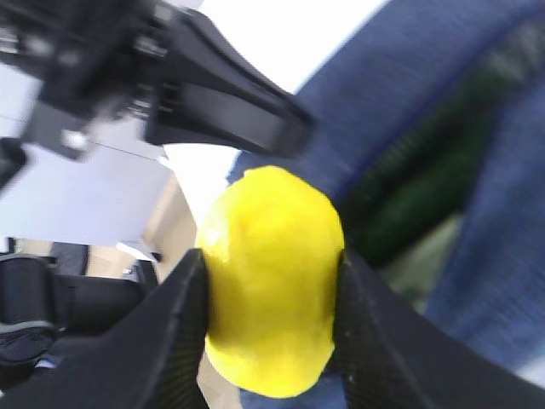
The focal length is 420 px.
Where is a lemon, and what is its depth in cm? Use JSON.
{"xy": [271, 242], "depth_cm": 10.6}
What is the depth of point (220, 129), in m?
0.195
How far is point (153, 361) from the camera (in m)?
0.068
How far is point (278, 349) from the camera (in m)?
0.107
